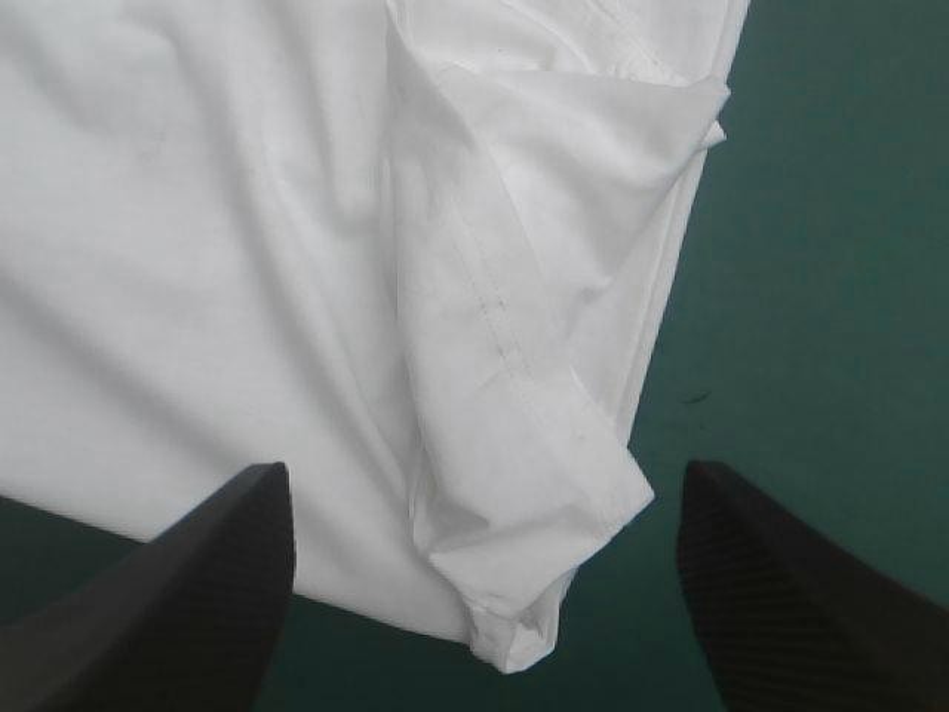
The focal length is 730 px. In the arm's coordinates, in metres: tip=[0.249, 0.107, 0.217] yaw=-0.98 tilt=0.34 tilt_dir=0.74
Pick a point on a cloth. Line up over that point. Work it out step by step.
Cloth: pixel (350, 241)
Spot straight below the gripper: (494, 418)
Offset right in the image ≈ -0.052 m
Offset up in the image ≈ 0.055 m
Image right, in the arm's axes = (cos(yaw), sin(yaw)) = (cos(-0.98), sin(-0.98)) = (0.557, -0.830)
Image up, in the arm's axes = (-sin(yaw), cos(yaw)) = (0.830, 0.557)
Move = offset right · image right + offset up · image up = -0.052 · (0.557, -0.830) + 0.055 · (0.830, 0.557) = (0.017, 0.074) m
Goal = tip + move = (0.249, 0.107) + (0.017, 0.074) = (0.266, 0.181) m
Distance to move = √(0.017² + 0.074²) = 0.076 m
Lined up before the move (within 0.02 m)? 0.076 ≥ 0.02, so no
